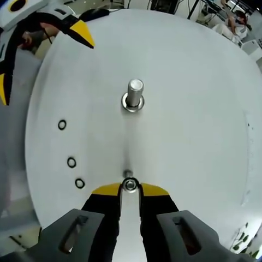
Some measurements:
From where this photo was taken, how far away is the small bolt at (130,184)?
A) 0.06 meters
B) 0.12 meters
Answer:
B) 0.12 meters
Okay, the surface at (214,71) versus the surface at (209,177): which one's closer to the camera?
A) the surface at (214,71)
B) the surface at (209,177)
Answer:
B) the surface at (209,177)
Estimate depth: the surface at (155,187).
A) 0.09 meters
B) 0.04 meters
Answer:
A) 0.09 meters
